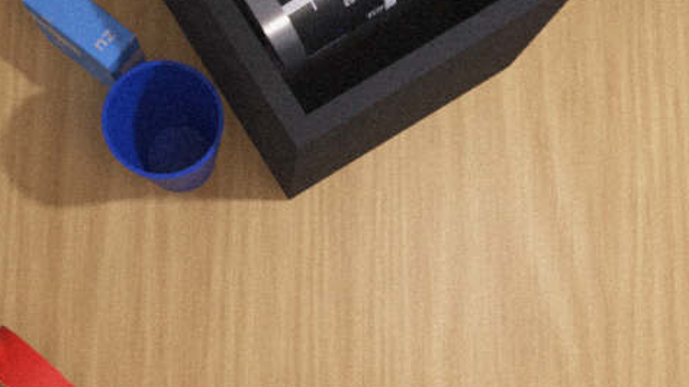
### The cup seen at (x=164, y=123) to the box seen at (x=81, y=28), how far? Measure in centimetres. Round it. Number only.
10

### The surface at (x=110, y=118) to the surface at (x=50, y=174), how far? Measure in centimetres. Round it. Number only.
12

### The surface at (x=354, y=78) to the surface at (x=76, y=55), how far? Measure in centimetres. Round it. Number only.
21

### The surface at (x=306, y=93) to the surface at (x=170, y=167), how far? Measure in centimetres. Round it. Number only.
12

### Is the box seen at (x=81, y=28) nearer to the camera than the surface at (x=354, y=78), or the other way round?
box seen at (x=81, y=28)

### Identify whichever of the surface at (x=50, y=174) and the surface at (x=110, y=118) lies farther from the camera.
surface at (x=50, y=174)

